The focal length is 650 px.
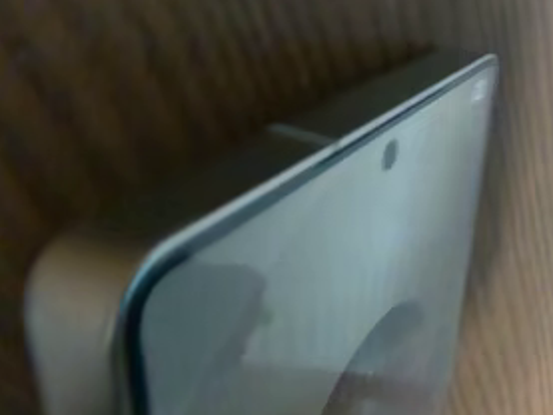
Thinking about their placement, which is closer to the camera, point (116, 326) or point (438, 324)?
point (116, 326)

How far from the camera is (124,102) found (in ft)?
0.257

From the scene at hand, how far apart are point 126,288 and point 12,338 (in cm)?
2.8

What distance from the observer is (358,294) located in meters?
0.095

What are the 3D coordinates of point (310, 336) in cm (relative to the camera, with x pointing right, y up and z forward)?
(0.5, -1.7, 8.8)

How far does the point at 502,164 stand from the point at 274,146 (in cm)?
6.0

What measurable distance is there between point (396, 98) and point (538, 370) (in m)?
0.111

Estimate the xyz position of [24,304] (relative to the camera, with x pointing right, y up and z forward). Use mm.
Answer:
(-28, -11, 82)

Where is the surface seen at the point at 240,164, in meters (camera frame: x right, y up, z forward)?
(-0.004, 0.005, 0.078)

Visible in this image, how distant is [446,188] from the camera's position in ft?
0.351

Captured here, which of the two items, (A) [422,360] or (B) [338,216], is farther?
(A) [422,360]

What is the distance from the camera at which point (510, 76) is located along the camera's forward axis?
0.112 meters

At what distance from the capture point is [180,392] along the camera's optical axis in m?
0.071

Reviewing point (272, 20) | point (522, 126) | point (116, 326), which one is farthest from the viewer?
point (522, 126)

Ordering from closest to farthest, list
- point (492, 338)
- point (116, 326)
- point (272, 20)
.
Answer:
point (116, 326)
point (272, 20)
point (492, 338)

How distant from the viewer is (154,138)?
82 millimetres

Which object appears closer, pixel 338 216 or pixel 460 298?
pixel 338 216

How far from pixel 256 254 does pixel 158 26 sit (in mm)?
28

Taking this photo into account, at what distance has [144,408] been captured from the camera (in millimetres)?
68

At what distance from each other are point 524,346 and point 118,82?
0.123m

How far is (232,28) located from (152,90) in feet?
0.040

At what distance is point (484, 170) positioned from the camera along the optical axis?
0.390 ft

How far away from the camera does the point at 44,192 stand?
0.256 feet
